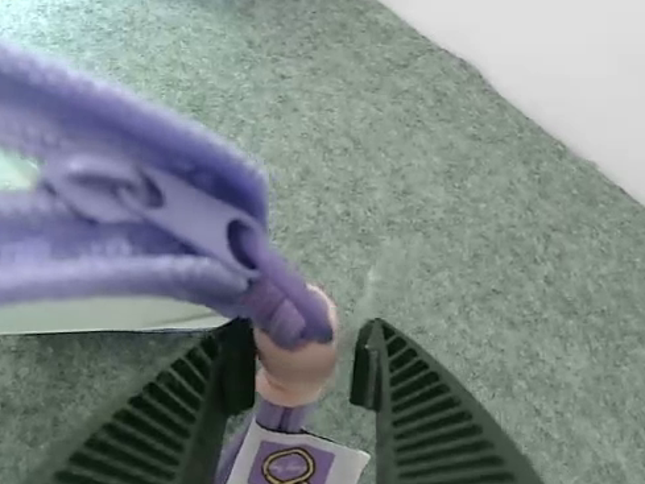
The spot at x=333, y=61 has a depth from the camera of 15.5 inches.
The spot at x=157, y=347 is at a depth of 10.0 inches.
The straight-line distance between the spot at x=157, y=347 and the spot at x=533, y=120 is 11.5 inches.
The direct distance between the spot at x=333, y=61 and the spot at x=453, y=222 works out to 5.5 inches.
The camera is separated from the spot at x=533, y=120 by 16.0 inches.
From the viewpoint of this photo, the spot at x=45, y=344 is 9.6 inches away.
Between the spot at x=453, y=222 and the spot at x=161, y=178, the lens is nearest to the spot at x=161, y=178.
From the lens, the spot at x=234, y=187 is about 4.2 inches away.
